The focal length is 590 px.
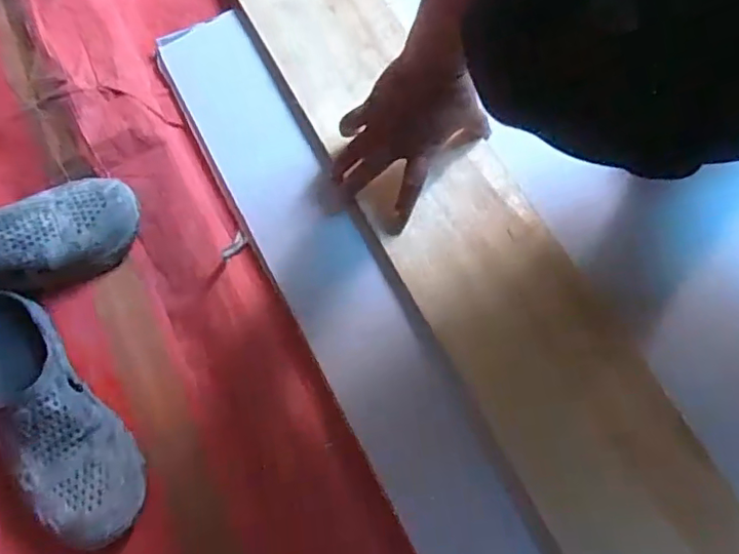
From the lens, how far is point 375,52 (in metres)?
0.675

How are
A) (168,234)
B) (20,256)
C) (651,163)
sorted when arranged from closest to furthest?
(651,163)
(20,256)
(168,234)

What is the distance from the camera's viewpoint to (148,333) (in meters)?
0.563

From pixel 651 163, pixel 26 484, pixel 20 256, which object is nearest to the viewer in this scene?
pixel 651 163

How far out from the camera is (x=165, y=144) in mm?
637

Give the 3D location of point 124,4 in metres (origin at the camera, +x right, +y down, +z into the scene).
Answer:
(-0.297, -0.330, 0.697)

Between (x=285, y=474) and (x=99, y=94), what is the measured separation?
1.462 feet

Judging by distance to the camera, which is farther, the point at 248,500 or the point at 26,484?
the point at 248,500

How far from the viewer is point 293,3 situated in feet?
2.335

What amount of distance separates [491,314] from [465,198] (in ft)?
0.395

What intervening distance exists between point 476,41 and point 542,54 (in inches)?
1.49

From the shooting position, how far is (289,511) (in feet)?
1.871

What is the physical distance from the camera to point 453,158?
0.620m

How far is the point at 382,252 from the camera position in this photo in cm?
59.8

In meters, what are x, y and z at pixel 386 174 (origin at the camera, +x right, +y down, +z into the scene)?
(0.016, -0.101, 0.588)

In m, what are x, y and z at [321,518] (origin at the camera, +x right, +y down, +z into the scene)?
(-0.047, 0.239, 0.581)

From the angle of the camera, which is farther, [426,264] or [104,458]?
[426,264]

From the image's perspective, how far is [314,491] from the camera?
23.00 inches

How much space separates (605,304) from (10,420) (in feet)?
1.839

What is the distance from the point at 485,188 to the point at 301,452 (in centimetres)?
32.8

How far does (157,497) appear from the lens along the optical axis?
0.528 metres

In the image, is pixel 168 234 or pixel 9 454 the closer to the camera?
pixel 9 454

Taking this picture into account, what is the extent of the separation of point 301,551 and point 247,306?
24.2 cm
